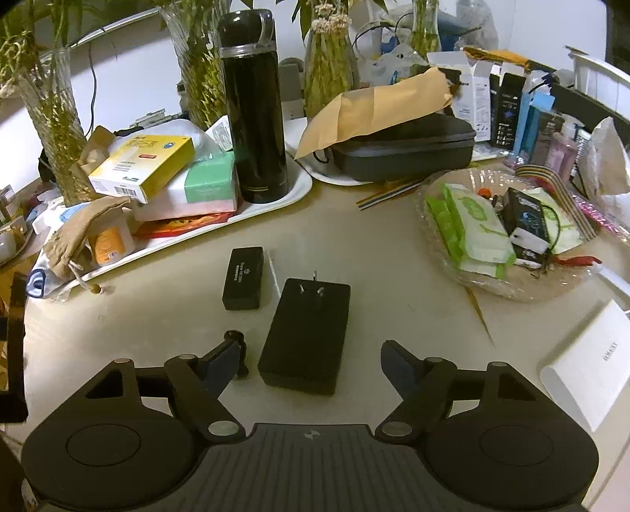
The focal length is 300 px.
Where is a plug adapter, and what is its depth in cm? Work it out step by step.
Location: (307, 331)
Edge pixels: (270, 326), (344, 340)
Apparent size = √((344 − 270)² + (340 − 326)²) = 75 px
Actual size ≈ 5.5 cm
Distance from the camera = focal length × actual size / apparent size = 300 × 5.5 / 75 = 22.0 cm
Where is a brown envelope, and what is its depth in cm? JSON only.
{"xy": [387, 110], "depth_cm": 29.8}
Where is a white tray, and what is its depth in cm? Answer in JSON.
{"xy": [299, 185], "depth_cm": 37.9}
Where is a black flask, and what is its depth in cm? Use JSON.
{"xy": [254, 106], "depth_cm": 28.3}
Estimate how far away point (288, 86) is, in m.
0.645
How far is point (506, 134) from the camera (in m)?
0.433
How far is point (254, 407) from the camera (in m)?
0.197
